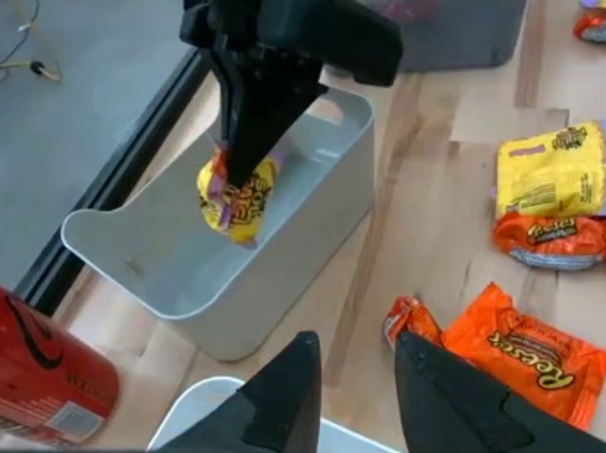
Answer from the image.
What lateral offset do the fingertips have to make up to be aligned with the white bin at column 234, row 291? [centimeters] left by 5.5 centimeters
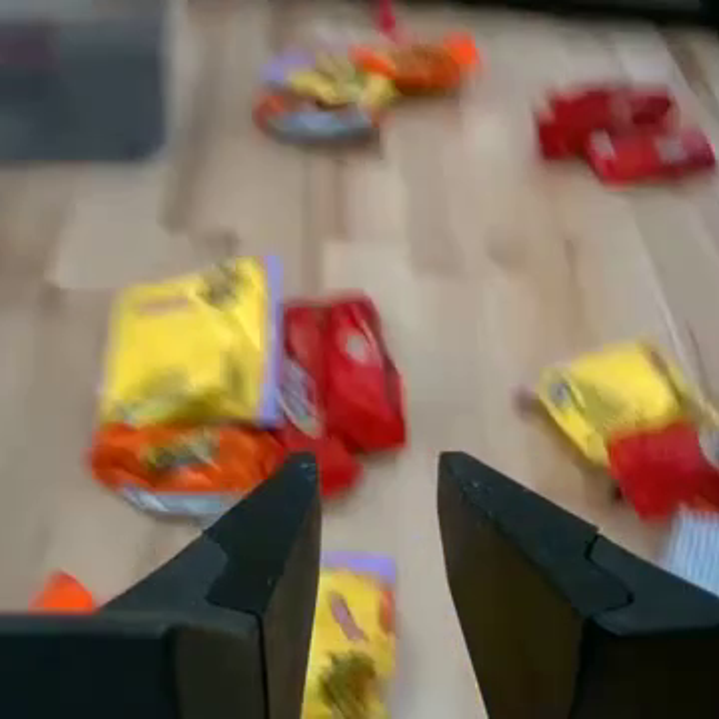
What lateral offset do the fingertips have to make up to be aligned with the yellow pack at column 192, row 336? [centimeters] left by 6.3 centimeters
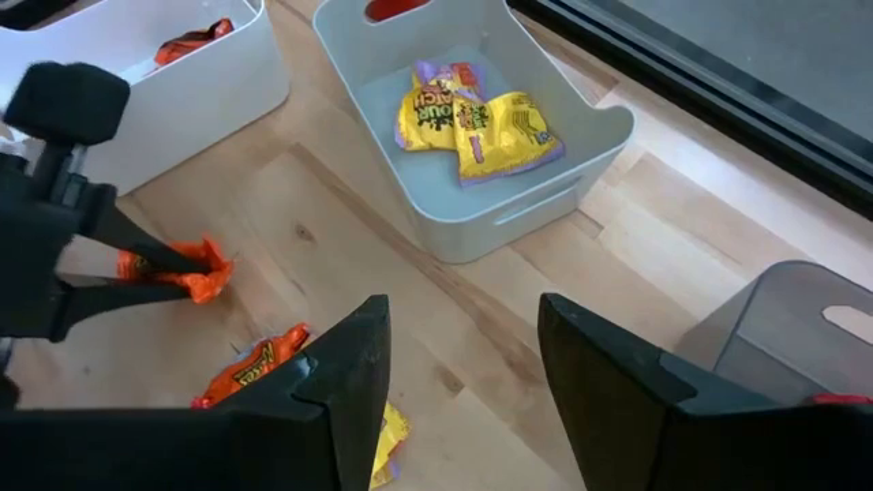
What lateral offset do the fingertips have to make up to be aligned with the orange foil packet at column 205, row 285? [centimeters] left by 14.9 centimeters
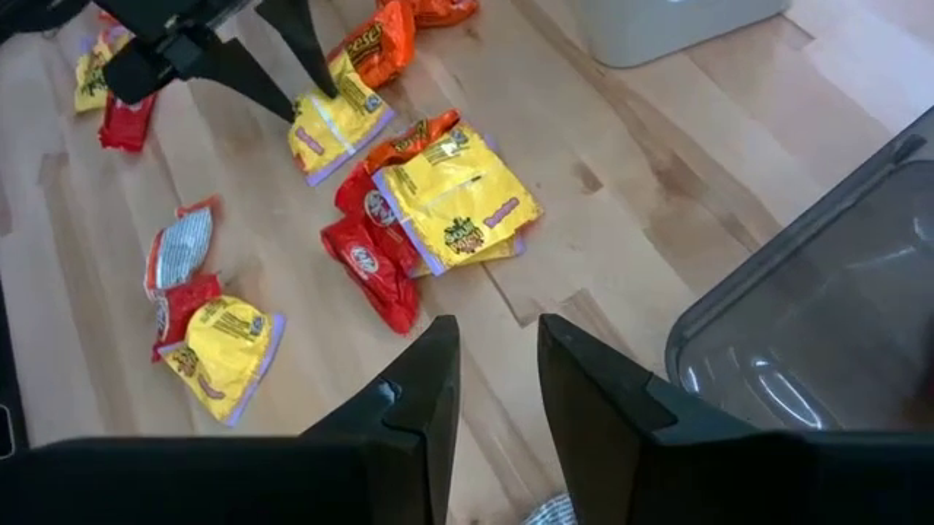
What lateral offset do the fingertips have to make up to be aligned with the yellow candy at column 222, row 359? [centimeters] left by 16.7 centimeters
